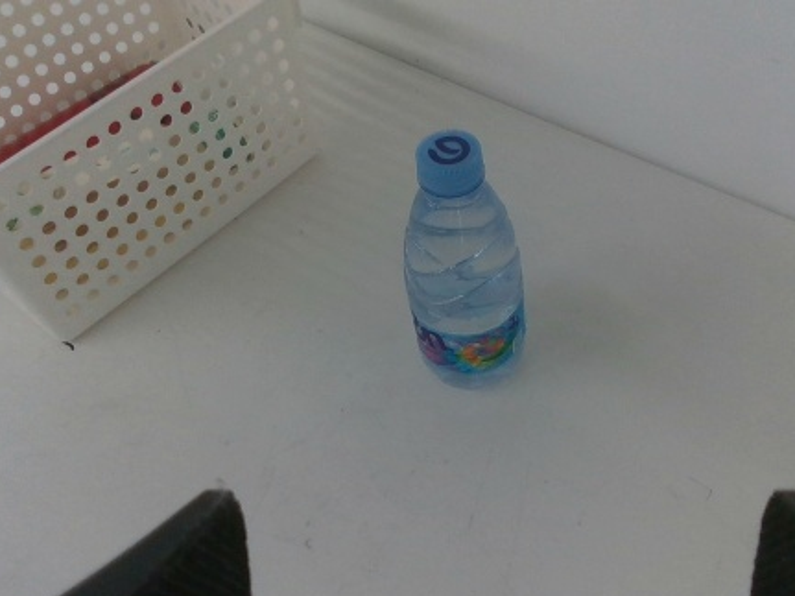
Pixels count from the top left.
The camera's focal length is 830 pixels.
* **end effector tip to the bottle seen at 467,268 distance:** 30.5 cm
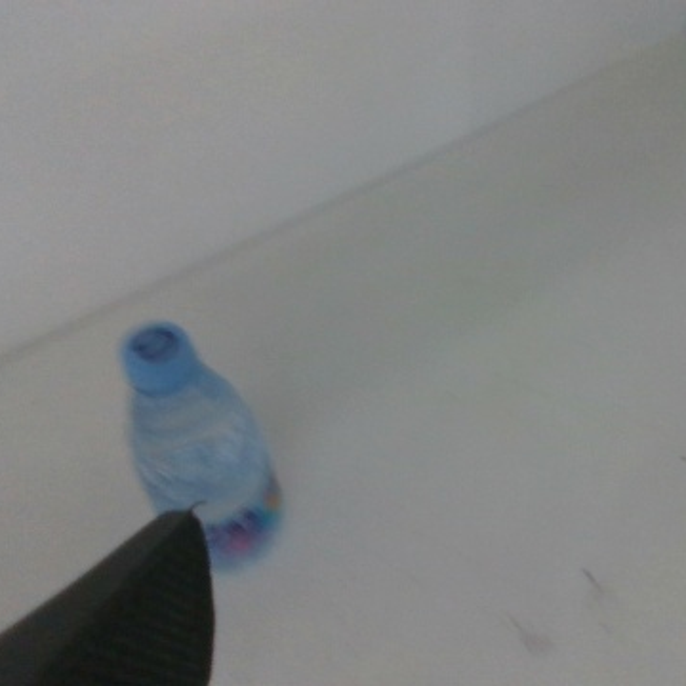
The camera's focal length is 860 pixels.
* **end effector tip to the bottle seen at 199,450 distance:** 32.7 cm
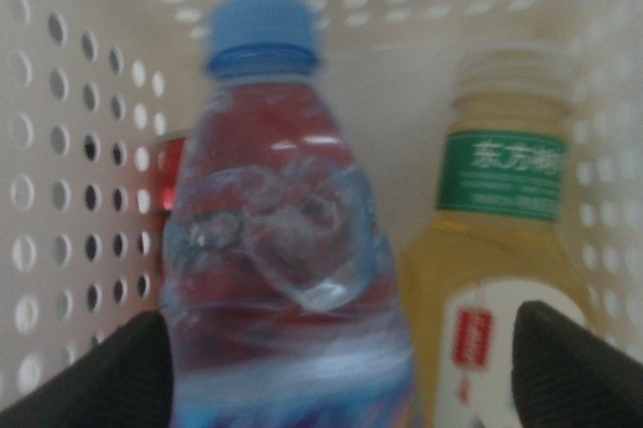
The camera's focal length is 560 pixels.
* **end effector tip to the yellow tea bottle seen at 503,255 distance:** 8.9 cm
